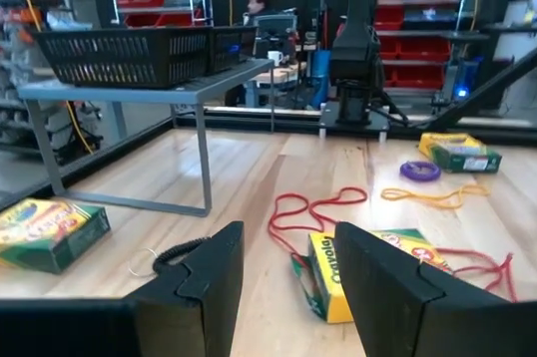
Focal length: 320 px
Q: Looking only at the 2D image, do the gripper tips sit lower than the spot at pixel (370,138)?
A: Yes.
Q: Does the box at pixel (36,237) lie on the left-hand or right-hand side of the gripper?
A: It's left for the box at pixel (36,237).
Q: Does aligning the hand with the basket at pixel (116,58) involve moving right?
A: no
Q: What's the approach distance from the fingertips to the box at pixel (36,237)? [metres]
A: 0.151 m in the pointing direction.
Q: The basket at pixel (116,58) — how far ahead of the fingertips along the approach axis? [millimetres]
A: Looks like 223 mm.
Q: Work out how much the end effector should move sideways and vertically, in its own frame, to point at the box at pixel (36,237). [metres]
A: Shift 0.209 m left and 0.086 m down.
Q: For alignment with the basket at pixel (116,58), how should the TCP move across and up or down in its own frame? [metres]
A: You'd move 0.146 m left and 0.062 m up.
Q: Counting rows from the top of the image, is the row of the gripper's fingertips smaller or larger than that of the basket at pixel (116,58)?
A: The row number is larger for the gripper's fingertips.
